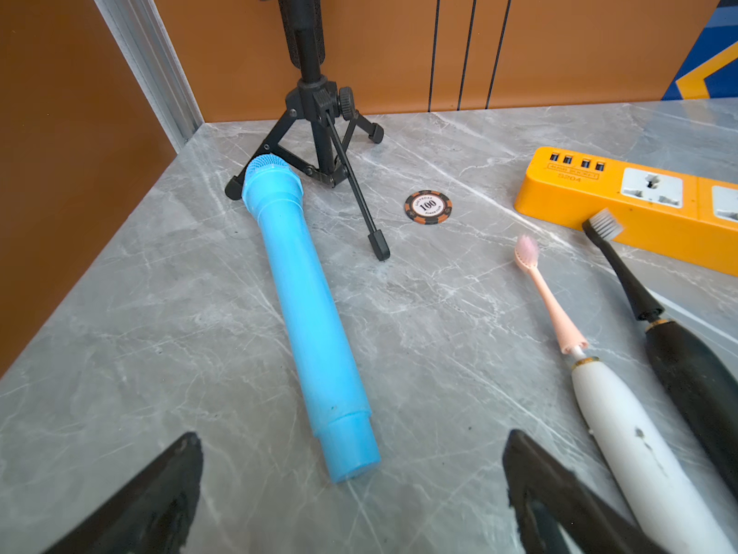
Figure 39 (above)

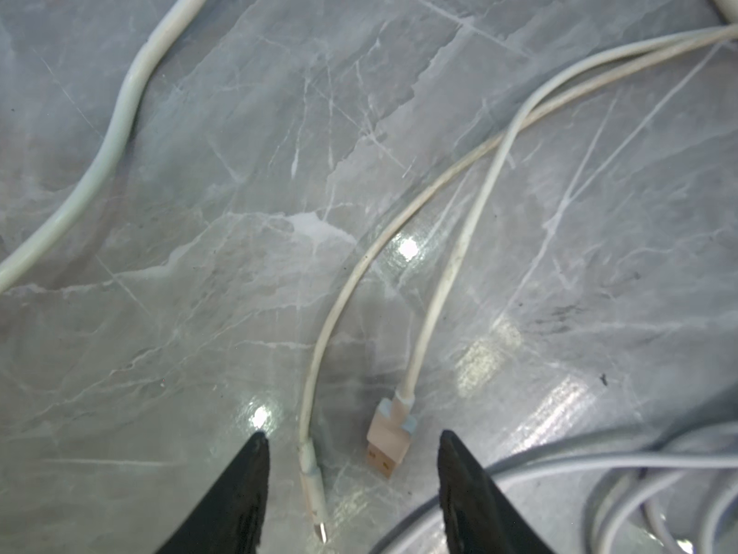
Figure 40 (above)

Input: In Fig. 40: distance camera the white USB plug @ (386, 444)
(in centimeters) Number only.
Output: 12.2
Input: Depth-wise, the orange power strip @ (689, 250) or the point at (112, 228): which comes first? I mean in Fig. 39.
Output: orange power strip @ (689, 250)
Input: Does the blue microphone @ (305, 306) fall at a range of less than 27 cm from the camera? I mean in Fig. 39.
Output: Yep
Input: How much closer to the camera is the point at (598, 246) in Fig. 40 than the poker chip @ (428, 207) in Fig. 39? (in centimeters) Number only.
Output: 14.9
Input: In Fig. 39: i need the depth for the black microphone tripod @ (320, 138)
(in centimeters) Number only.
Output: 24.8
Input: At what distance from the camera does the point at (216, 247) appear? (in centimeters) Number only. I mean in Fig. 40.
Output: 13.1
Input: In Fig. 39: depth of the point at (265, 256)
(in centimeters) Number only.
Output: 24.7
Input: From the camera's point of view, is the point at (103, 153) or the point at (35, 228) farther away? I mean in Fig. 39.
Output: point at (103, 153)
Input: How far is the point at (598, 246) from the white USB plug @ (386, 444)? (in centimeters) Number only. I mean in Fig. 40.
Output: 10.7
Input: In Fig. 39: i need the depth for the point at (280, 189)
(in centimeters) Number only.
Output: 23.1
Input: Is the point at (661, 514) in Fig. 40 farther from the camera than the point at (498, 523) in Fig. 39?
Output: Nope
